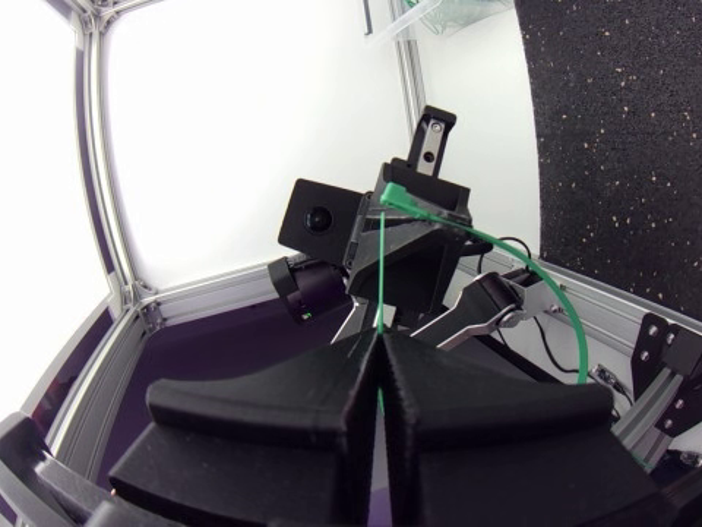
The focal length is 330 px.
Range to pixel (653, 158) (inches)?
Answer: I'd estimate 9.8 in.
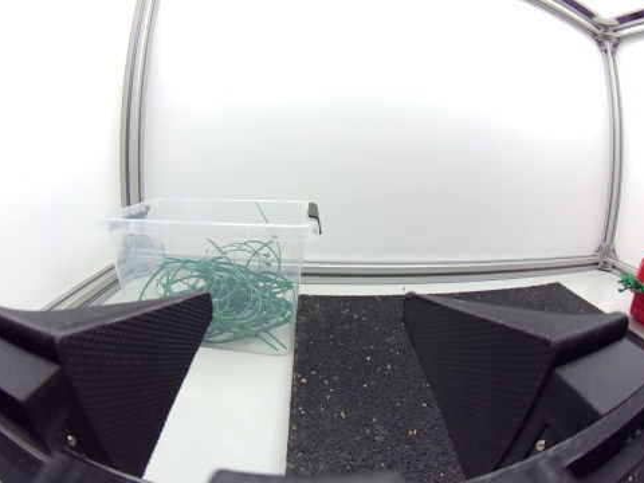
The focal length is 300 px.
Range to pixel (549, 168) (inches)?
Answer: I'd estimate 24.2 in.
